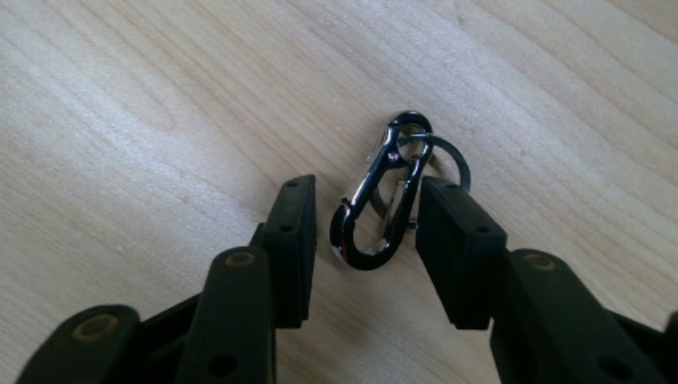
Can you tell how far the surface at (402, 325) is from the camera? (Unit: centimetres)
11.9cm.
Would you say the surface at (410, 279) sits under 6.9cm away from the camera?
No.
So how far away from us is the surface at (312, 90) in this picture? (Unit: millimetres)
105mm.
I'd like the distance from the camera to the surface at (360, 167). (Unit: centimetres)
10.4cm.
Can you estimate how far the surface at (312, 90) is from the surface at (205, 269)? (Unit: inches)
2.6in.
